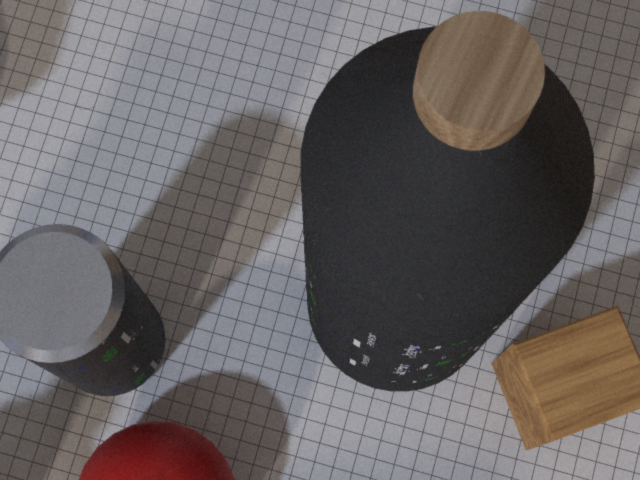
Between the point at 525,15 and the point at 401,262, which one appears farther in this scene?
the point at 525,15

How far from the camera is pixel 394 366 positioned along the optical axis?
1.620ft

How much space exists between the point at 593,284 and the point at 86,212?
25.0 centimetres

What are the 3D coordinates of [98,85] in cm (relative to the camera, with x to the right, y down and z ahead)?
(-11.1, -7.8, 61.8)

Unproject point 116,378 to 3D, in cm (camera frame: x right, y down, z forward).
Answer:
(-8.8, 6.0, 53.1)

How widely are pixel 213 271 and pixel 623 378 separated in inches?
7.90

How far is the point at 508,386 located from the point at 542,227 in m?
0.232

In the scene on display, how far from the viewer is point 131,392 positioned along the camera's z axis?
58.3cm

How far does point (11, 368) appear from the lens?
1.922 ft

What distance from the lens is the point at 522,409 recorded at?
0.550 meters

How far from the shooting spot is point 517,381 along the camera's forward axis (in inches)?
21.21

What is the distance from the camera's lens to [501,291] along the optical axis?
0.354m

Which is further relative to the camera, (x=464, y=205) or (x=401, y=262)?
(x=401, y=262)

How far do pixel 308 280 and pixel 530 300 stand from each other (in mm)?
155

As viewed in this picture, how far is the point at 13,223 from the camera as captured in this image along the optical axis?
602 mm

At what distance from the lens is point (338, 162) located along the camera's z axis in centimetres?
34.6

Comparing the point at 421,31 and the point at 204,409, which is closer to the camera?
the point at 421,31
